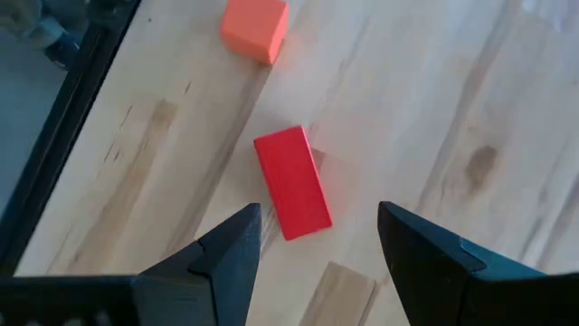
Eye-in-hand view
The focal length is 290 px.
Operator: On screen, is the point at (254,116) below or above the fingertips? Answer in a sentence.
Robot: In the image, the point at (254,116) is above the fingertips.
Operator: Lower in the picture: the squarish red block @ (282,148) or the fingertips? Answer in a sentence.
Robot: The fingertips are lower in the picture.
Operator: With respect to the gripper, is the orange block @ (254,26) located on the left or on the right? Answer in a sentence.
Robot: With respect to the fingers, the orange block @ (254,26) is located on the left.
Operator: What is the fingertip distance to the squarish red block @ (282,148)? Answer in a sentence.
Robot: The squarish red block @ (282,148) lies roughly 64 millimetres from the fingertips.
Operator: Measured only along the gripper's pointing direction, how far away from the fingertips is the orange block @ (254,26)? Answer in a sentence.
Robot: Counting only the direction the gripper points, the orange block @ (254,26) is ahead of the jaw tips by 82 millimetres.
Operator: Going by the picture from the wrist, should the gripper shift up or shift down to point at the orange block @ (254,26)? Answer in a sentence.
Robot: To aim directly at the orange block @ (254,26), the end effector must shift, in its own camera frame, up.
